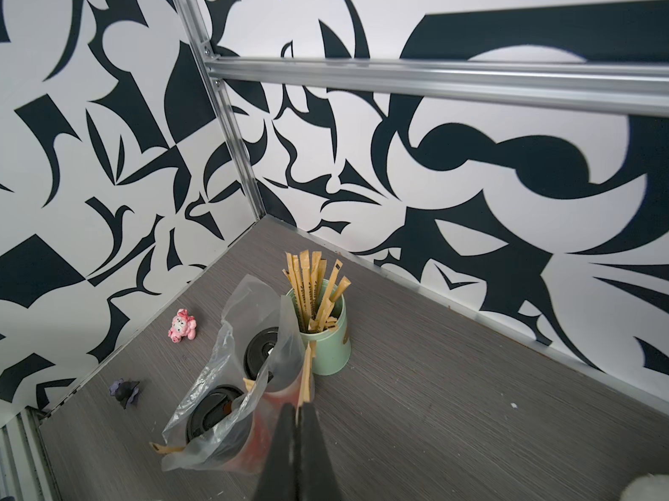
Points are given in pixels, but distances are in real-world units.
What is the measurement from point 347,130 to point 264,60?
0.196 m

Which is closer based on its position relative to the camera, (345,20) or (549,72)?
(549,72)

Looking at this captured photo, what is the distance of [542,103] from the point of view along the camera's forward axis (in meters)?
0.344

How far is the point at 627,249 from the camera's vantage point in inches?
16.25

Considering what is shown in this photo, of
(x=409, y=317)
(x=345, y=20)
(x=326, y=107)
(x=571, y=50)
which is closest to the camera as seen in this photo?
(x=571, y=50)

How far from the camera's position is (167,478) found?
45.9cm

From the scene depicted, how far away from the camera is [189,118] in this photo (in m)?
0.639

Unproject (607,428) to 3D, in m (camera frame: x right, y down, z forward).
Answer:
(0.401, 0.247, 0.475)

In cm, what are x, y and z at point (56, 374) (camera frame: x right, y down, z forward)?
(-64.2, 26.9, 57.9)

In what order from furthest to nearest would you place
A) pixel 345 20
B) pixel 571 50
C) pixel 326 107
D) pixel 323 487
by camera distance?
pixel 326 107
pixel 345 20
pixel 571 50
pixel 323 487

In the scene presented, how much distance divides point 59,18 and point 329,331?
25.22 inches

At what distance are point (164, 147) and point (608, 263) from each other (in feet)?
2.677

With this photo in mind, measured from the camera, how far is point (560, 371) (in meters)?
0.528

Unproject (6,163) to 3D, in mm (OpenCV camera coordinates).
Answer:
(-547, -136, 410)

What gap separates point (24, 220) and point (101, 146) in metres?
0.186

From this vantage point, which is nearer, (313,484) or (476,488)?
(313,484)

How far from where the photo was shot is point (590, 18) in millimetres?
299

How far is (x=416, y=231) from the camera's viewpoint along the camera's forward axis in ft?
1.970

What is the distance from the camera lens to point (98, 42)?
18.12 inches

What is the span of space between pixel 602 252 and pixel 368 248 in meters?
0.405

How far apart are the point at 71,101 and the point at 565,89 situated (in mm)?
721

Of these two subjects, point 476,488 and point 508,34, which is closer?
point 508,34

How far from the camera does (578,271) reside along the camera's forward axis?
463mm
